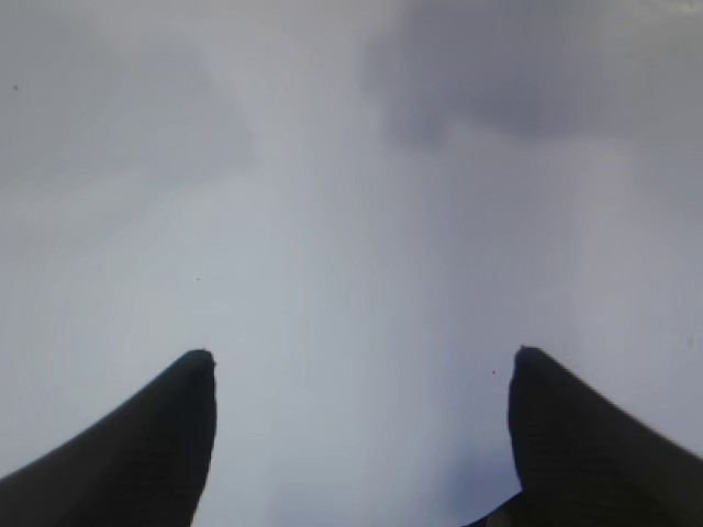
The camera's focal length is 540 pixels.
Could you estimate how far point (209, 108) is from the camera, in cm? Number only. 24.8
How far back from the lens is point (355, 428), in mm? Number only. 281
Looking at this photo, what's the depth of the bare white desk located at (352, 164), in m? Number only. 0.255
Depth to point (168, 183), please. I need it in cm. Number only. 25.3
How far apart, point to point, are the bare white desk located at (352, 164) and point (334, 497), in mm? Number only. 176
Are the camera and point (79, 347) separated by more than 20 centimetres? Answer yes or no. Yes
